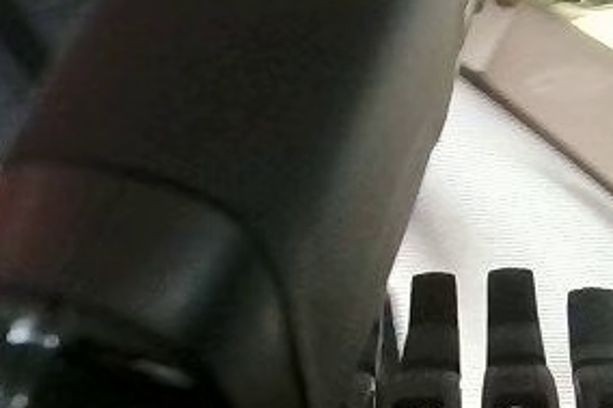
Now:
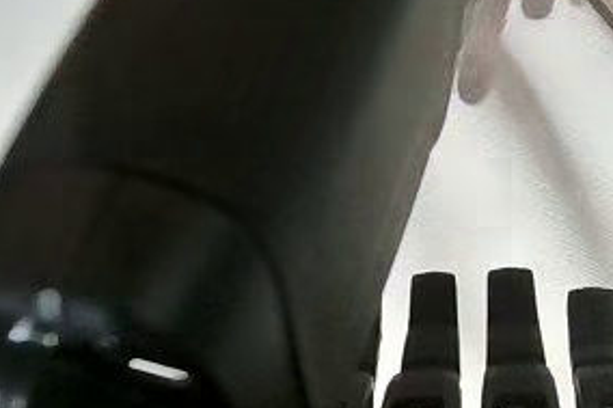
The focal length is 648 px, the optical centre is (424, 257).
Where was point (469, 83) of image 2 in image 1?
hidden
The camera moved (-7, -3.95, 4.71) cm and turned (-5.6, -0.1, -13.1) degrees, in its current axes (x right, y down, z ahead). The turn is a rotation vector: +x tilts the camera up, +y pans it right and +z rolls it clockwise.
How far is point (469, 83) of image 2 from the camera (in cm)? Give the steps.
Match in image 1: hidden, so can't triangulate
Depth: about 38.9 cm
